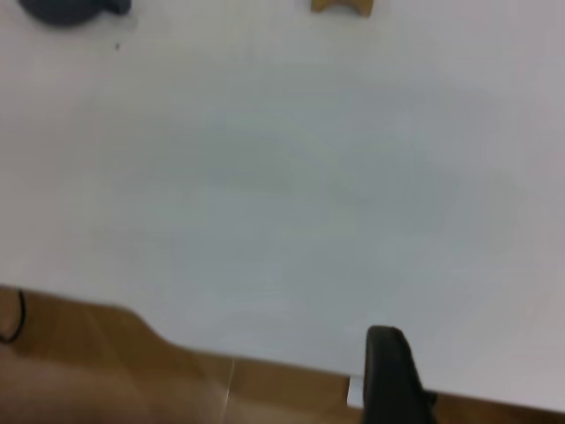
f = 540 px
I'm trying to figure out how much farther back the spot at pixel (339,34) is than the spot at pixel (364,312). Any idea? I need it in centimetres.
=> 9 cm
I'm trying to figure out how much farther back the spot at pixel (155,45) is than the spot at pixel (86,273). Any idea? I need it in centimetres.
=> 7 cm
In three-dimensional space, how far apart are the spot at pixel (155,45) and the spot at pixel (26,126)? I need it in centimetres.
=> 14 cm
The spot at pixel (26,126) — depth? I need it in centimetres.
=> 49 cm
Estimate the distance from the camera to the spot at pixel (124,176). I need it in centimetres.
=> 48 cm
